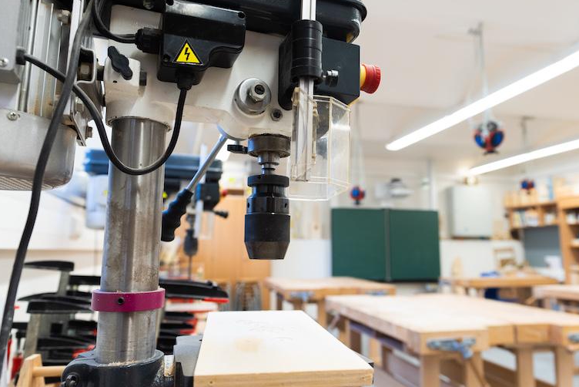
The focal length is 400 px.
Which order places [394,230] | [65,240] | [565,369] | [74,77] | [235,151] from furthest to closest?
[394,230], [65,240], [565,369], [235,151], [74,77]

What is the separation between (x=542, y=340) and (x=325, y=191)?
159 cm

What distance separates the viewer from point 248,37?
0.58m

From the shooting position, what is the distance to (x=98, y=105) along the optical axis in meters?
0.56

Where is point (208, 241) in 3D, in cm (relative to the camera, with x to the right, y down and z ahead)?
(-109, 65, 553)

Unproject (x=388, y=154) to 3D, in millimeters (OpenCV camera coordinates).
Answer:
(1770, -694, 7125)

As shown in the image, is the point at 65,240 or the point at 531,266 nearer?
the point at 65,240

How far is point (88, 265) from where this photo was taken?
3078 mm

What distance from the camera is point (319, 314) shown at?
3717 mm

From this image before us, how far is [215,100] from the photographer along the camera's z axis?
0.56 meters

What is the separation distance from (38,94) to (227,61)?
23cm

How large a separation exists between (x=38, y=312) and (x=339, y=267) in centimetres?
559

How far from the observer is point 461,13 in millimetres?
3051

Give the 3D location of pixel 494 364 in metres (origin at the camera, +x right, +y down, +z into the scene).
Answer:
(1.21, 1.00, 2.34)

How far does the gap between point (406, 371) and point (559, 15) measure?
290 cm

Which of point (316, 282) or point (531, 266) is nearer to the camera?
point (316, 282)

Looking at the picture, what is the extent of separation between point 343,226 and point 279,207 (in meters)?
5.90

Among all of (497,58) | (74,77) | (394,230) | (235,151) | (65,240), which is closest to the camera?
(74,77)

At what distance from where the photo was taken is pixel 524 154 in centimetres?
453

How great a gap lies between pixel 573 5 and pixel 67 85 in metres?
3.71

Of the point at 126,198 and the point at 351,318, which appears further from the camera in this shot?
the point at 351,318

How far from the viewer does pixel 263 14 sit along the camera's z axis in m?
0.55

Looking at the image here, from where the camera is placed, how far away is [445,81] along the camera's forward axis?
4.31m
